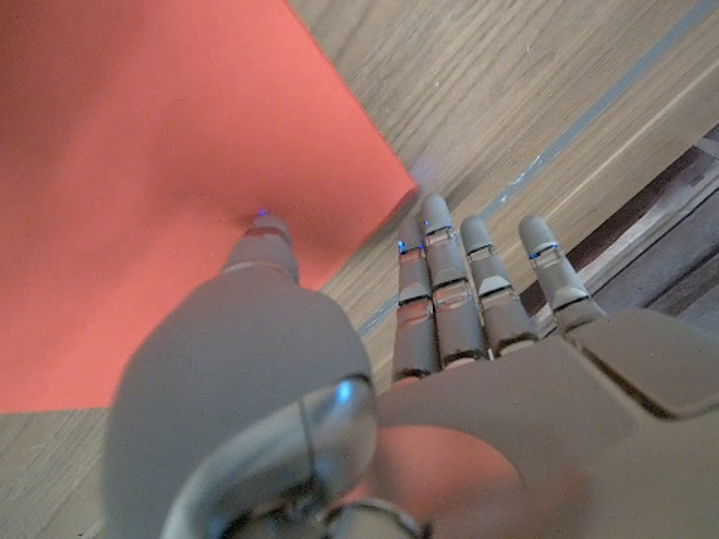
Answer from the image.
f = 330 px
How far from the camera would you say the spot at pixel 3,343 is? Answer in mm.
around 139 mm
Determine the additional camera distance of the spot at pixel 637,297 over the spot at pixel 47,139. Answer in mm.
around 265 mm
Estimate the true distance between the spot at pixel 101,342 and the spot at pixel 637,297. Answer in mm.
around 496 mm
What's the as-the-crow-flies distance from the spot at pixel 3,343 to the spot at pixel 26,455? Answer in mm.
around 95 mm
Check which of the spot at pixel 535,178 and the spot at pixel 101,342 is farther from the camera.
the spot at pixel 535,178
the depth at the spot at pixel 26,455? Answer in mm.
around 194 mm
How distant is the spot at pixel 535,178 from the spot at pixel 47,139? Answer in mm.
around 264 mm
